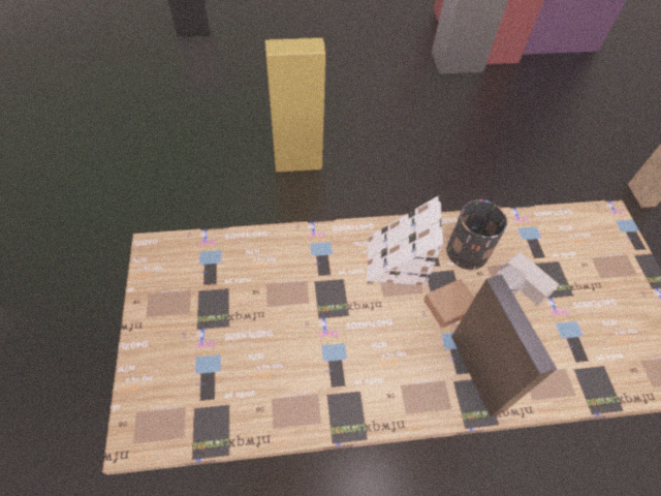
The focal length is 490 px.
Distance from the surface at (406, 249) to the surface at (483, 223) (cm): 21.2
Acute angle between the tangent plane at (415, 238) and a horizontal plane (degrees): 52
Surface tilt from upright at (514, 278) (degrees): 90
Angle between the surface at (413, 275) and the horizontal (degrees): 90
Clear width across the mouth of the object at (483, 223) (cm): 9.3
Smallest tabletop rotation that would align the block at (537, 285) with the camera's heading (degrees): 42
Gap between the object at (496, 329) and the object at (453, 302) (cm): 2.3
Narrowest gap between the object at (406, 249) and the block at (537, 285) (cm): 16.7
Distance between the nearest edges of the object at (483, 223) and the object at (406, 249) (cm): 5.0
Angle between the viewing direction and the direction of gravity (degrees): 34
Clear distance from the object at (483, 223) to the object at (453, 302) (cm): 4.6
